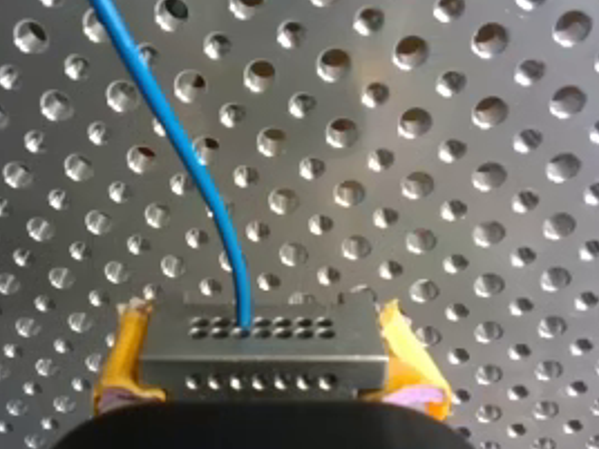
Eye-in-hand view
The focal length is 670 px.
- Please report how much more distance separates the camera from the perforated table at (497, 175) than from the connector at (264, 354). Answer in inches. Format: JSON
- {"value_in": 3.7}
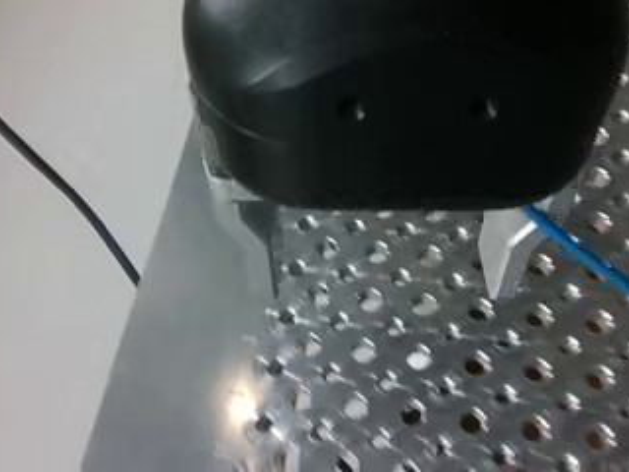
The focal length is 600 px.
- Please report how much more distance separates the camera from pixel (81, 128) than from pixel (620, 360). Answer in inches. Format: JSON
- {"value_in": 4.2}
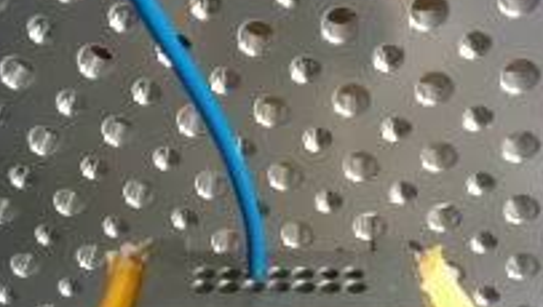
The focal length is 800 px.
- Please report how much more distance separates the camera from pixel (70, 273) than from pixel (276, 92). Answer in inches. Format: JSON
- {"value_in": 1.4}
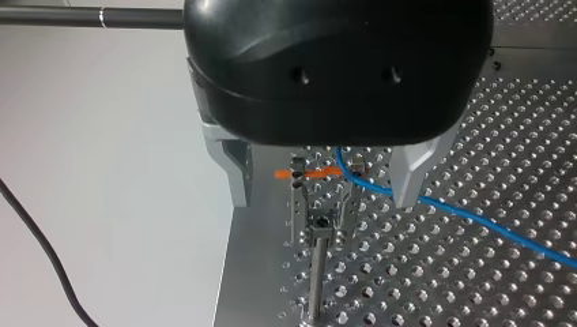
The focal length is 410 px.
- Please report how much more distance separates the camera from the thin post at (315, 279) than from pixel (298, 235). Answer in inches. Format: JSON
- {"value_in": 1.5}
